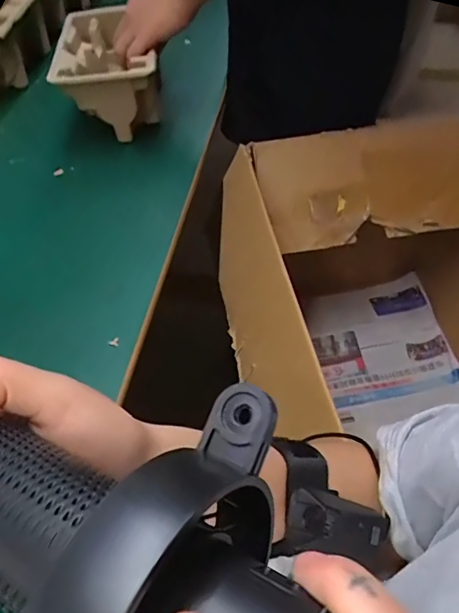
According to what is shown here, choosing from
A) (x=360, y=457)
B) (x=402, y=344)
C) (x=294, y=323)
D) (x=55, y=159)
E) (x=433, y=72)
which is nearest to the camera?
(x=360, y=457)

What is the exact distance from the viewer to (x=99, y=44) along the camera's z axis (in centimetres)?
70.5

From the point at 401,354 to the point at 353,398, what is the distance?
5.76 inches

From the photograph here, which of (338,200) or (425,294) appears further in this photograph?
(425,294)

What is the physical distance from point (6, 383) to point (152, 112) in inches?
23.90

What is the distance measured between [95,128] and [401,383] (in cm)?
69.8

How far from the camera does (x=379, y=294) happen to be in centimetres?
103.3

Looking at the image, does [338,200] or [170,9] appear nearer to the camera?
[170,9]

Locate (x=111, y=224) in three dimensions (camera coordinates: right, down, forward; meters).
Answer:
(-0.173, -0.121, 0.714)

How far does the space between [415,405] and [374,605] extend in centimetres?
84.6

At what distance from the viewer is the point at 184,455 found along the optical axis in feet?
0.547

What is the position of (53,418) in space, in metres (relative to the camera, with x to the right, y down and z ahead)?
(-0.076, 0.049, 0.211)

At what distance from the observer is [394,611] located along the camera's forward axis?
0.122 m

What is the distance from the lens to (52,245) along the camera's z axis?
741mm

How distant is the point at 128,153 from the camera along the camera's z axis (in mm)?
725

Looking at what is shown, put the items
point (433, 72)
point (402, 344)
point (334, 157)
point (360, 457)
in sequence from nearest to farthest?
point (360, 457), point (334, 157), point (402, 344), point (433, 72)

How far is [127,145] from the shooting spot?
2.366 ft

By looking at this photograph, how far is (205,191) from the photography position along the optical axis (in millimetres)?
882

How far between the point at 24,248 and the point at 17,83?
0.944 feet

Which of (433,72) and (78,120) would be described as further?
(433,72)

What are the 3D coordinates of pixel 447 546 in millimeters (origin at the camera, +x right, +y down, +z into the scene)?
(115, 126, 252)

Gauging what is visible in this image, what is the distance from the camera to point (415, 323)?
1.003 meters

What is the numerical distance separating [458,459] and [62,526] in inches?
8.80
